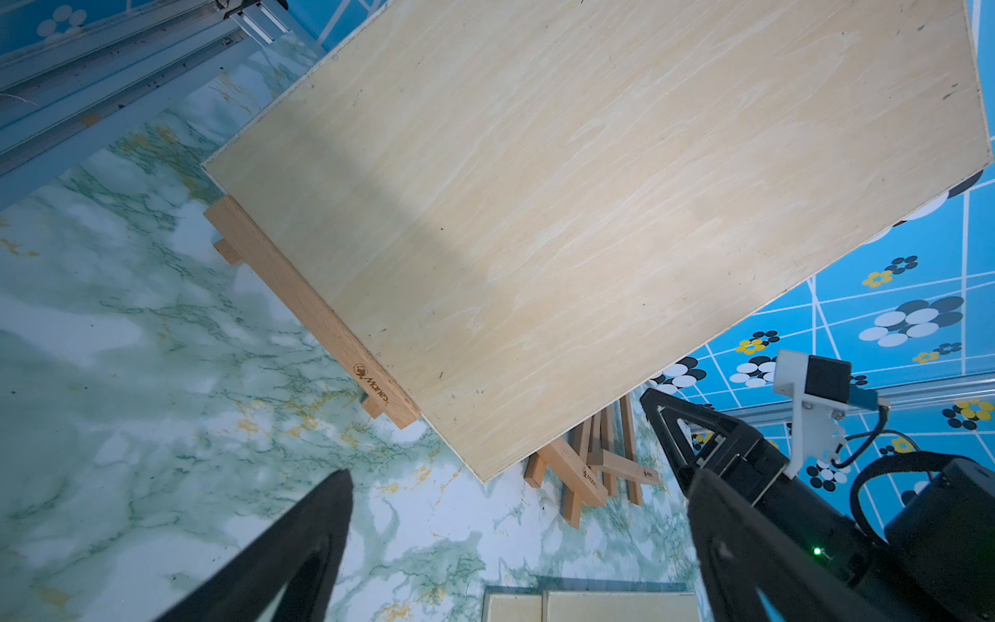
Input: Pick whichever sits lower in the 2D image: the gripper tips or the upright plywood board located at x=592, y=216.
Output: The gripper tips
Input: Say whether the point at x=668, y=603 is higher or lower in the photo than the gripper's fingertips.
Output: Lower
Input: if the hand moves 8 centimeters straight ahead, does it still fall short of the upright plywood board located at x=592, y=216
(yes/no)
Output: Yes
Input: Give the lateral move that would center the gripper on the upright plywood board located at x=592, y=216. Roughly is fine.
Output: 5 centimeters to the right
